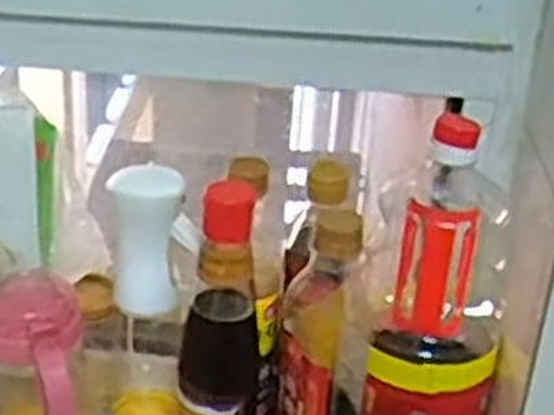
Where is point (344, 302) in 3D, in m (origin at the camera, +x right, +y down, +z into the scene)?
(0.048, 0.068, 0.759)

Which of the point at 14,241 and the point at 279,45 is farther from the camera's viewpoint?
the point at 14,241

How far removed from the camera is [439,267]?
752 millimetres

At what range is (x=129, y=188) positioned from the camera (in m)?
0.761

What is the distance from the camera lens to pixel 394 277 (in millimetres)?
792

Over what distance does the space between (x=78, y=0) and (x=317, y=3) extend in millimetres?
174

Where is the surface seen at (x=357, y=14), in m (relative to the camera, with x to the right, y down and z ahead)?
(0.052, -0.127, 0.699)

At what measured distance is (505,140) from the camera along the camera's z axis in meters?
0.817

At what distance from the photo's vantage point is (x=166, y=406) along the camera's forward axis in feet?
2.857

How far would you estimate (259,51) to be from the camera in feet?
2.436

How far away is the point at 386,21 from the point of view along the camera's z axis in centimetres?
71.2

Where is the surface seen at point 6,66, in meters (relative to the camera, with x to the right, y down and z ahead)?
(-0.210, -0.110, 0.804)

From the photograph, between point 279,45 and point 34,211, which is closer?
point 279,45

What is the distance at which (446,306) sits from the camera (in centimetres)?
75.4

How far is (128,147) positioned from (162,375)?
7.77 inches

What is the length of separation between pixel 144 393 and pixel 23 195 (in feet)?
0.664

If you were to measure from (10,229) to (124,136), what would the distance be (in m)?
0.133

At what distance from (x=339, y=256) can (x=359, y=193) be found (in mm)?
75

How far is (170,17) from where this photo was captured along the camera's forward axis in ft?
2.372

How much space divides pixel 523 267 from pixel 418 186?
3.69 inches
